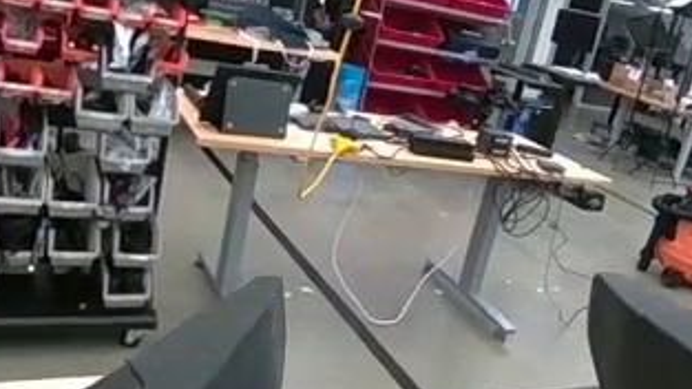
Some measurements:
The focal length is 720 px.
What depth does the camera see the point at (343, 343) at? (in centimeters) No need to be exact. The point at (343, 343) sits about 284 cm away.
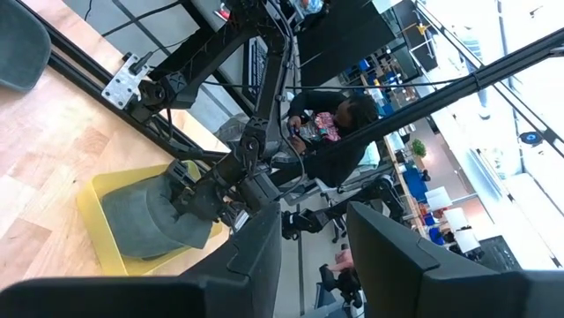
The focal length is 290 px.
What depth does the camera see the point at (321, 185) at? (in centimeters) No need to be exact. The point at (321, 185) sits about 180 cm away.
